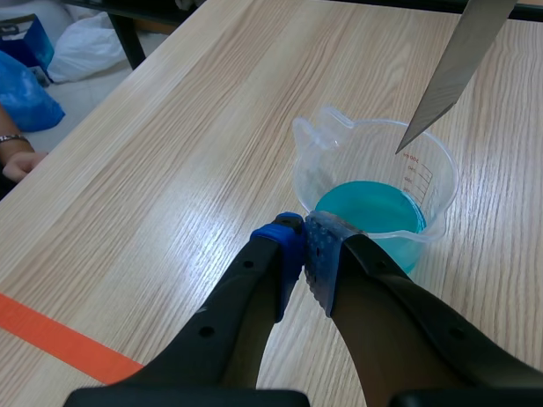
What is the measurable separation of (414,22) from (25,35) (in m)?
2.14

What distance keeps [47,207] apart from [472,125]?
16.61 inches

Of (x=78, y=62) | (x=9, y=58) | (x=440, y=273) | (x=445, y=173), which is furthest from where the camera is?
(x=78, y=62)

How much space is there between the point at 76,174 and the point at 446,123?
37.8 centimetres

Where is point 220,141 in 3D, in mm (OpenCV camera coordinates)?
(-53, -64, 359)

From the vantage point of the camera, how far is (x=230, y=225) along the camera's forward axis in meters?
0.30

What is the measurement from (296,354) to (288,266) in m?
0.16

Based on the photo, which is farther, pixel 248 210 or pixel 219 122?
pixel 219 122

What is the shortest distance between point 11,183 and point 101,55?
66.32 inches

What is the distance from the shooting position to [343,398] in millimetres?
212

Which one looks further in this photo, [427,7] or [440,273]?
[427,7]

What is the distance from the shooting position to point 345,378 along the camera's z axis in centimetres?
21.9

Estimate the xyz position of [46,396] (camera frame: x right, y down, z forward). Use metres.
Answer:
(-0.154, 0.132, 0.233)

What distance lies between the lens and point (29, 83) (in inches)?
66.53

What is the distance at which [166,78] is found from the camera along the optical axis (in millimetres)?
432

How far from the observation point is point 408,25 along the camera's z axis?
463 millimetres

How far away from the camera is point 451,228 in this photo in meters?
0.27

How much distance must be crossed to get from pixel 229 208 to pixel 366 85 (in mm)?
218

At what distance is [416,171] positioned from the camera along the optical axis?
0.756 feet

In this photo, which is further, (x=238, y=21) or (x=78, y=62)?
(x=78, y=62)

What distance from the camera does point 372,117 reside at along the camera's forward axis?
0.36 metres

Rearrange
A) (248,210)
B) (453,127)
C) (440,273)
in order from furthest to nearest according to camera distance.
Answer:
(453,127)
(248,210)
(440,273)

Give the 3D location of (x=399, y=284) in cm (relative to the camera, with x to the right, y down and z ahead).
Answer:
(2.7, 1.7, 7.2)
